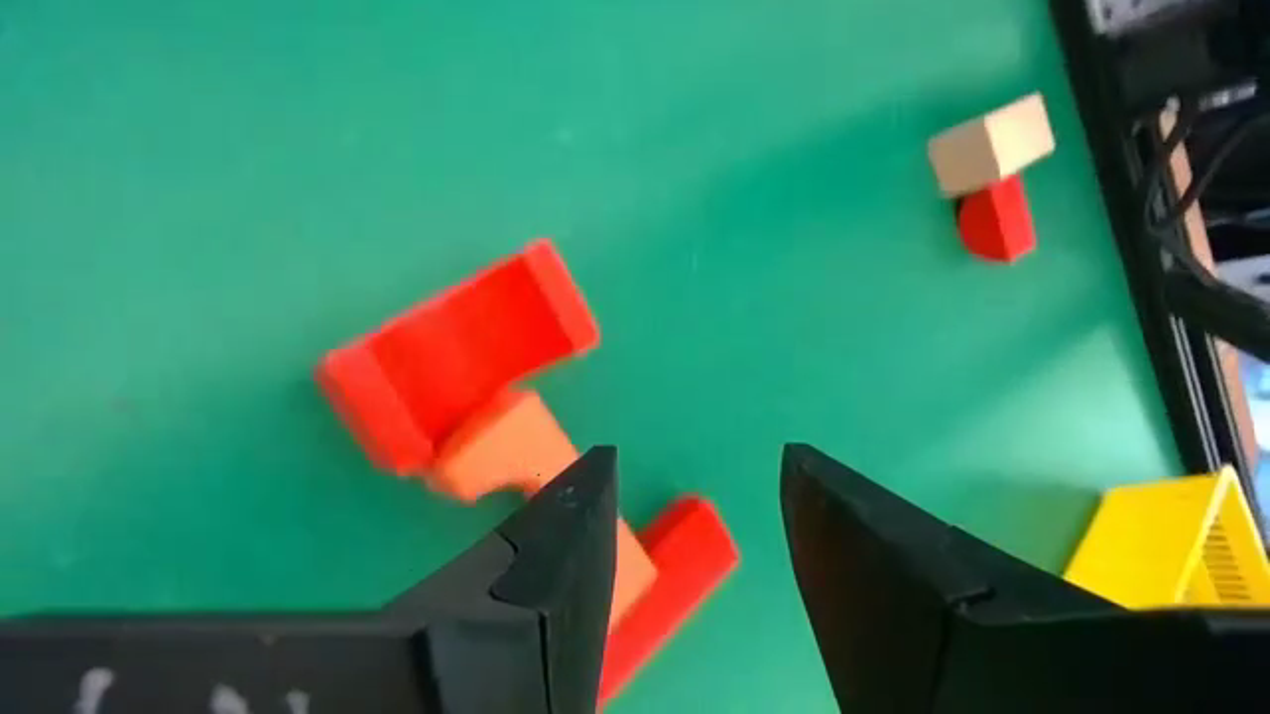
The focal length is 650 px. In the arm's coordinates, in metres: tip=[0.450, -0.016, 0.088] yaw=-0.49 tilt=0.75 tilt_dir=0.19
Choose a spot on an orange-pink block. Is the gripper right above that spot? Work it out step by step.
Orange-pink block: pixel (497, 445)
Where the gripper would land: (541, 460)
Error right in the picture ≈ -0.012 m
Error up in the picture ≈ 0.004 m
Picture right, in the arm's axes = (cos(yaw), sin(yaw)) = (cos(-0.49), sin(-0.49)) = (0.882, -0.471)
Picture up, in the arm's axes = (-sin(yaw), cos(yaw)) = (0.471, 0.882)
Move = error right × picture right + error up × picture up = -0.012 × (0.882, -0.471) + 0.004 × (0.471, 0.882) = (-0.009, 0.009) m
Target = tip + move = (0.450, -0.016) + (-0.009, 0.009) = (0.441, -0.007) m
Length of the move = √((-0.009)² + 0.009²) = 0.013 m
Lined up (within 0.02 m)? 0.013 < 0.02, so yes
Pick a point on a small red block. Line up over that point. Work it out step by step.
Small red block: pixel (685, 566)
Where the gripper would land: (541, 460)
Error right in the picture ≈ 0.054 m
Error up in the picture ≈ -0.033 m
Picture right, in the arm's axes = (cos(yaw), sin(yaw)) = (cos(-0.49), sin(-0.49)) = (0.882, -0.471)
Picture up, in the arm's axes = (-sin(yaw), cos(yaw)) = (0.471, 0.882)
Move = error right × picture right + error up × picture up = 0.054 × (0.882, -0.471) + (-0.033) × (0.471, 0.882) = (0.032, -0.055) m
Target = tip + move = (0.450, -0.016) + (0.032, -0.055) = (0.482, -0.071) m
Length of the move = √(0.032² + (-0.055)²) = 0.064 m
Already lined up (within 0.02 m)? 0.064 ≥ 0.02, so no
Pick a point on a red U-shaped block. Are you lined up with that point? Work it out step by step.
Red U-shaped block: pixel (455, 342)
Where the gripper would land: (541, 460)
Error right in the picture ≈ -0.019 m
Error up in the picture ≈ 0.029 m
Picture right, in the arm's axes = (cos(yaw), sin(yaw)) = (cos(-0.49), sin(-0.49)) = (0.882, -0.471)
Picture up, in the arm's axes = (-sin(yaw), cos(yaw)) = (0.471, 0.882)
Move = error right × picture right + error up × picture up = -0.019 × (0.882, -0.471) + 0.029 × (0.471, 0.882) = (-0.003, 0.035) m
Target = tip + move = (0.450, -0.016) + (-0.003, 0.035) = (0.447, 0.019) m
Length of the move = √((-0.003)² + 0.035²) = 0.035 m
Lined up (within 0.02 m)? 0.035 ≥ 0.02, so no
